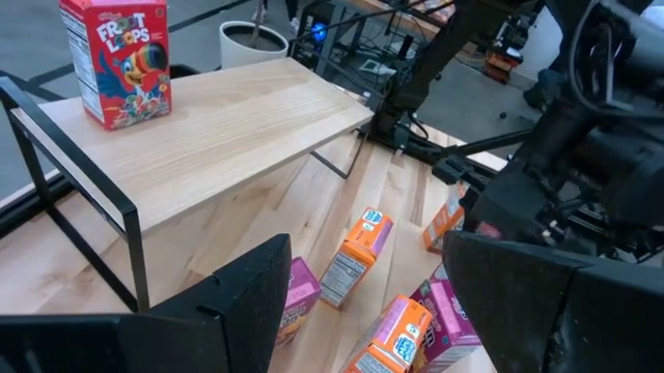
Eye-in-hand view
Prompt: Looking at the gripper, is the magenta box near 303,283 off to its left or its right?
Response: left

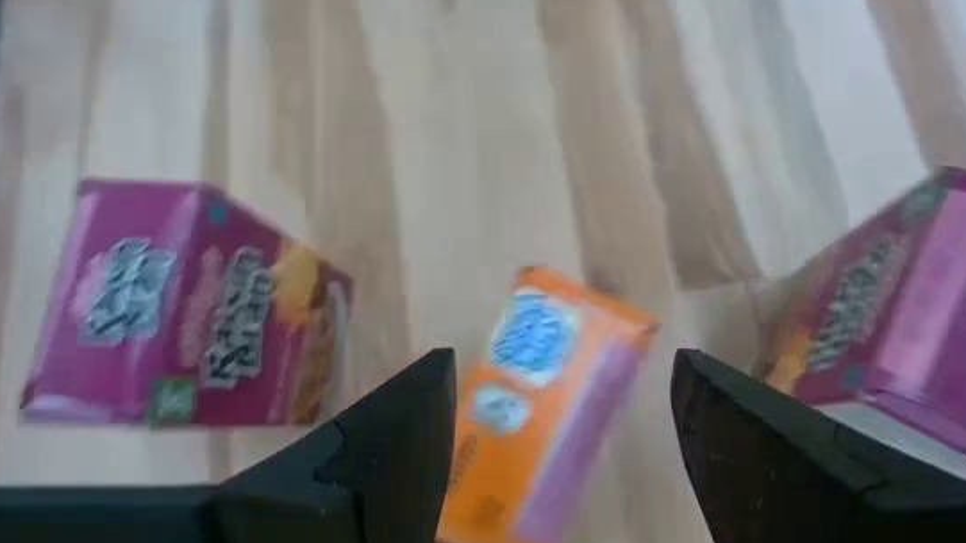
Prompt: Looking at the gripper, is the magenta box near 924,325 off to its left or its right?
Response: right

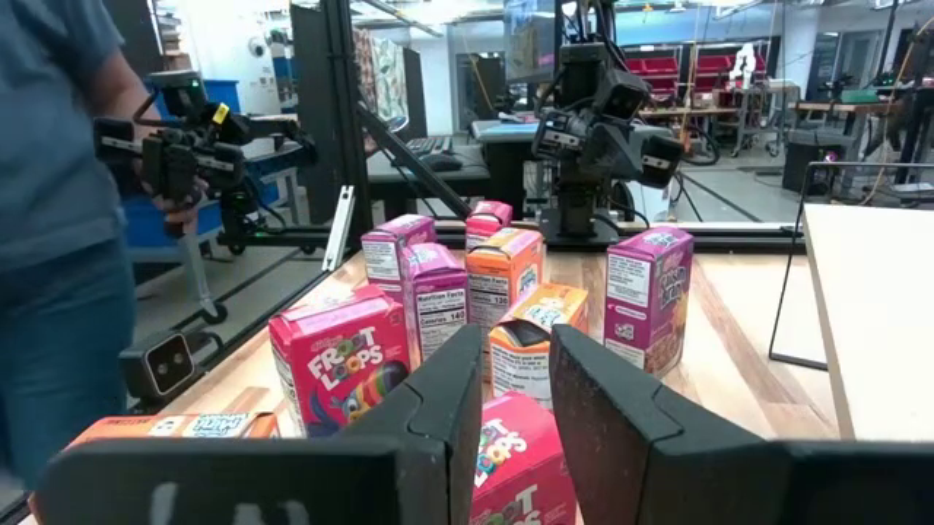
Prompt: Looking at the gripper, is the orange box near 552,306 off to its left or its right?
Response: right

